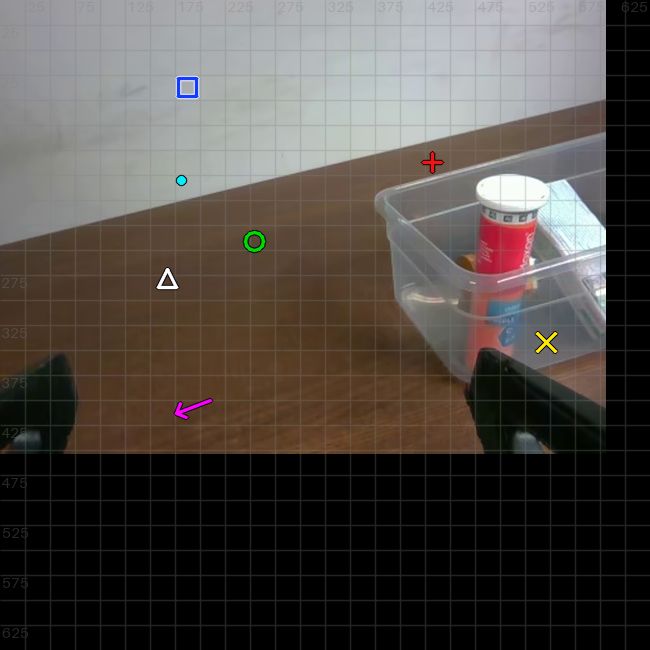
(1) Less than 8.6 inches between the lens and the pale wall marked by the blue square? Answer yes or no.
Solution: no
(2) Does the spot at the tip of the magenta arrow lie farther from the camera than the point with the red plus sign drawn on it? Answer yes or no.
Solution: no
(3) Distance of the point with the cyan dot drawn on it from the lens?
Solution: about 23.7 inches
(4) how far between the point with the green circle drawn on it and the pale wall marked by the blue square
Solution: about 9.4 inches
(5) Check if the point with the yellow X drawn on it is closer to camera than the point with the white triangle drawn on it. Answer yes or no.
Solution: yes
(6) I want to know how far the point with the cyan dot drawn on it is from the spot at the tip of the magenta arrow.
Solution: about 15.0 inches
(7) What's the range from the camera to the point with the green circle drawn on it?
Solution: about 19.0 inches
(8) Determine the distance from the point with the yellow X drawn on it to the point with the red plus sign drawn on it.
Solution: about 14.9 inches
